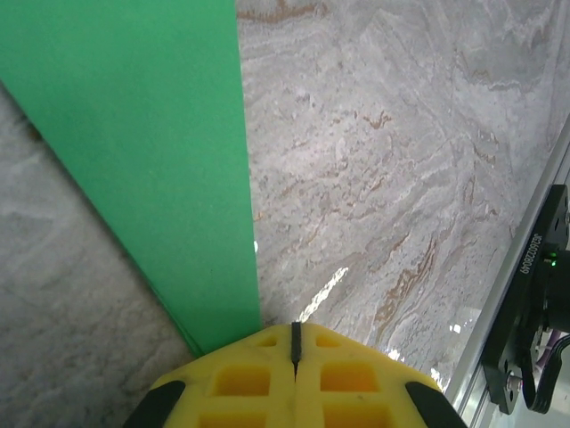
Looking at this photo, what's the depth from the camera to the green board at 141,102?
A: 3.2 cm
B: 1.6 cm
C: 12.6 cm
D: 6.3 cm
D
